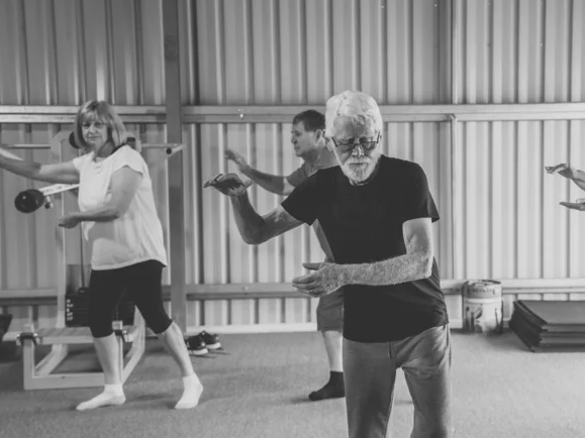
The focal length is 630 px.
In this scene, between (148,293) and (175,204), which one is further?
(175,204)

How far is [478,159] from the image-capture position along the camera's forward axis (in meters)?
5.38

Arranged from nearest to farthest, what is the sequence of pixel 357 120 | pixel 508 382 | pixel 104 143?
pixel 357 120
pixel 104 143
pixel 508 382

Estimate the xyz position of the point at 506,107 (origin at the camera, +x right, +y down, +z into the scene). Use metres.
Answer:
(1.79, -0.93, 5.26)

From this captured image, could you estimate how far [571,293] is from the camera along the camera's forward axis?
5.46 metres

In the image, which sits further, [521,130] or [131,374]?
[521,130]

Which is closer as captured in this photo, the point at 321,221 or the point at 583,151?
the point at 321,221

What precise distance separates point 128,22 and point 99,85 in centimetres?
57

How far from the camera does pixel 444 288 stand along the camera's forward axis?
5374mm

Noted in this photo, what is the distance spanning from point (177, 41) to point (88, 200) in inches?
85.3

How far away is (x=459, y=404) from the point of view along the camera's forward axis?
350 cm

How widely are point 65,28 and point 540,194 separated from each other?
13.8 ft

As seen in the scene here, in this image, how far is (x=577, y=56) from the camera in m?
5.36

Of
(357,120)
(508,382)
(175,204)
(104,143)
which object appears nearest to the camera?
(357,120)

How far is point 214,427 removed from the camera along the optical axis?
3215 millimetres

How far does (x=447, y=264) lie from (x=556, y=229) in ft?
3.22

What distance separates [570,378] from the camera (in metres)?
3.95

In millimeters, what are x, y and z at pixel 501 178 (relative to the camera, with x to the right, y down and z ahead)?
(1788, -350, 5393)

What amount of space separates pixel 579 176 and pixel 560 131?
2.54 metres

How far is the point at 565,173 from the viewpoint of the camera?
10.00 ft

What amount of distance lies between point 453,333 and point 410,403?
70.9 inches

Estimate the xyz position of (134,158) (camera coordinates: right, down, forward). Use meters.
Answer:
(-0.81, -0.31, 3.25)

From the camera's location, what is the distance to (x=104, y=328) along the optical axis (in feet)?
11.2
